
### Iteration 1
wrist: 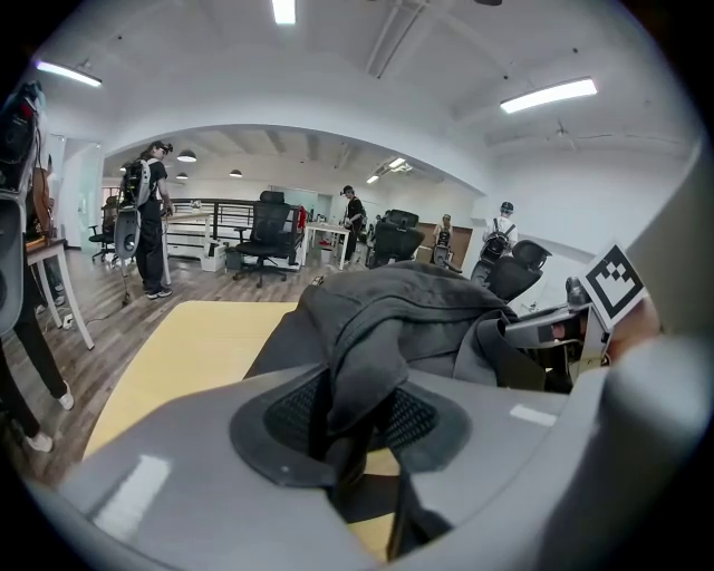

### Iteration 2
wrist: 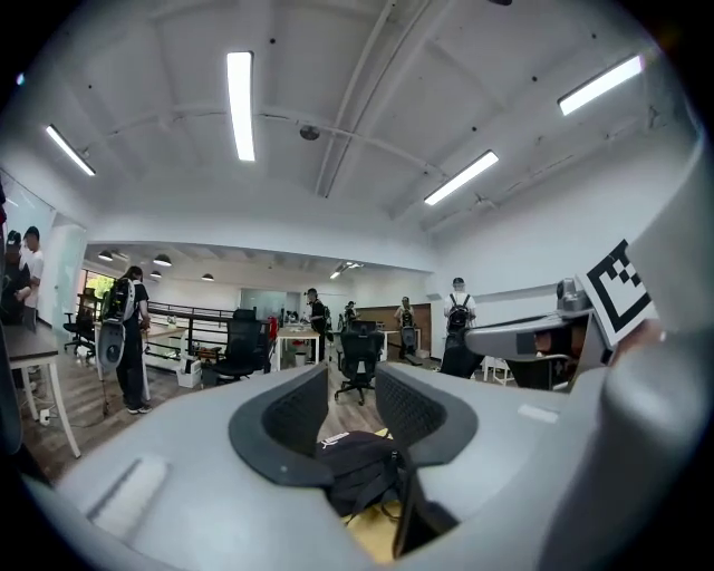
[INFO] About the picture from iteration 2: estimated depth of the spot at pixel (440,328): 363 centimeters
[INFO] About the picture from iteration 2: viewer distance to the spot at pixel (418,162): 179 centimeters
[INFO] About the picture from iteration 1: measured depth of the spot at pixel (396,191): 480 centimeters
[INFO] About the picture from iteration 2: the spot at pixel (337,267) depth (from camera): 539 centimeters
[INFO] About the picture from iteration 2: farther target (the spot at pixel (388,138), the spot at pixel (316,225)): The spot at pixel (316,225)
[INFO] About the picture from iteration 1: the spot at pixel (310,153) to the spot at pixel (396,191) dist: 283 centimeters
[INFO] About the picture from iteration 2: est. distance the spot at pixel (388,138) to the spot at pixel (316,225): 185 centimeters
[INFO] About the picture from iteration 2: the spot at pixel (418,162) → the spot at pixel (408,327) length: 358 centimeters
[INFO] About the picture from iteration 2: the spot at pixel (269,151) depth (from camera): 213 centimeters
